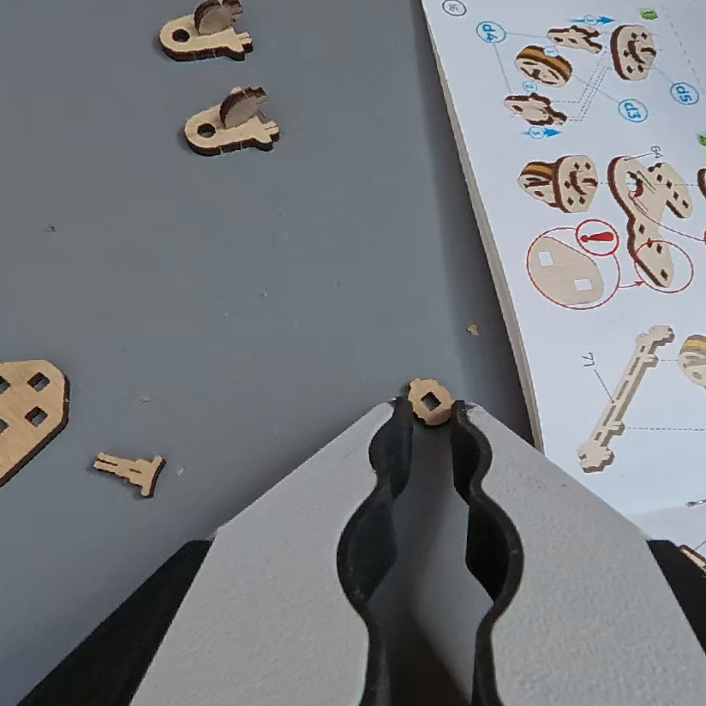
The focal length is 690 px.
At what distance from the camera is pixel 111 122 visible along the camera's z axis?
18.3cm

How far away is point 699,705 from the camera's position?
0.206 feet

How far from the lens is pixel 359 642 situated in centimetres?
7.6

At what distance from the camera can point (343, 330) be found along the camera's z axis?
0.163 meters

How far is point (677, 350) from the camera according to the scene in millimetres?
151

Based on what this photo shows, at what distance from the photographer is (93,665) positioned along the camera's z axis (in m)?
0.077

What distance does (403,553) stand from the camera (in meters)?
0.142

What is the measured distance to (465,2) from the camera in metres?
0.202
